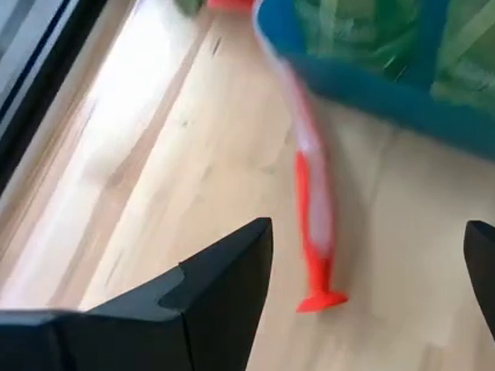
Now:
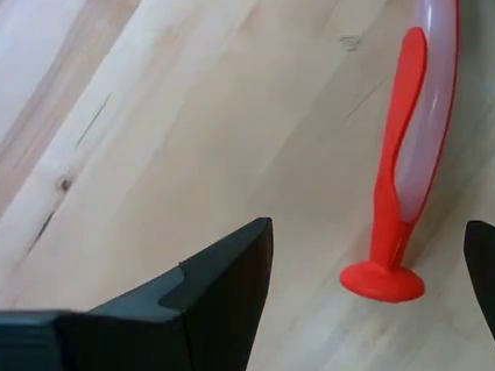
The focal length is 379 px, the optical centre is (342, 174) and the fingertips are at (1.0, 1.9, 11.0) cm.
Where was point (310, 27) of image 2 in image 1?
[242, 167]
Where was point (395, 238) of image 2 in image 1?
[321, 270]
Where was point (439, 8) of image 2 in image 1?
[309, 137]
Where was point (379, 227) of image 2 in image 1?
[310, 266]
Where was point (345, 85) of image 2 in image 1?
[271, 193]
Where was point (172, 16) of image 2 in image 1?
[158, 186]
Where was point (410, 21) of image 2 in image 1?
[296, 149]
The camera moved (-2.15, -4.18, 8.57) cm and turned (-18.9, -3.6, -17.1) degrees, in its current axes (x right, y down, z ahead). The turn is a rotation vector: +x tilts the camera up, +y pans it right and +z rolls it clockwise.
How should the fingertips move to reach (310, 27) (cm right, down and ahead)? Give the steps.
Same point in image 1: (242, 167)
Lens distortion: small
Without the rotation = (242, 167) rotated by (18.9, 3.6, 17.1) degrees = (287, 11)
Shift in x = 287 − 310 = -23 px
Pixels from centre = 287 − 342 = -55 px
Depth = (focal length × move right − pixels from centre × move ahead) / shift = (379 × (-2.15) − (-55) × 8.57) / (-23) = (-814.85 − (-471.35)) / (-23) = -343.5 / (-23) = 14.9 cm
Right of the camera = (x − centre x) × depth / focal length = (310 − 342) × 14.9 / 379 = -1.3 cm
Down from the camera = (y − centre y) × depth / focal length = (27 − 174) × 14.9 / 379 = -5.8 cm
Offset = (right, down, depth) − fingertips = (-1.3, -5.8, 14.9) − (1.0, 1.9, 11.0) = (-2.3, -7.7, 3.9) cm
Between the fingers? no
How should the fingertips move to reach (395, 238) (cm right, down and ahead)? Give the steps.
Same point in image 1: (321, 270)
Lens distortion: small
Without the rotation = (321, 270) rotated by (18.9, 3.6, 17.1) degrees = (337, 138)
Shift in y = 138 − 238 = -100 px
Pixels from centre = 138 − 174 = -36 px
Depth = (focal length × move down − pixels from centre × move ahead) / shift = (379 × (-4.18) − (-36) × 8.57) / (-100) = (-1584.22 − (-308.52)) / (-100) = -1275.7 / (-100) = 12.8 cm
Right of the camera = (x − centre x) × depth / focal length = (395 − 342) × 12.8 / 379 = 1.8 cm
Down from the camera = (y − centre y) × depth / focal length = (238 − 174) × 12.8 / 379 = 2.2 cm
Offset = (right, down, depth) − fingertips = (1.8, 2.2, 12.8) − (1.0, 1.9, 11.0) = (0.8, 0.3, 1.8) cm
Between the fingers? no
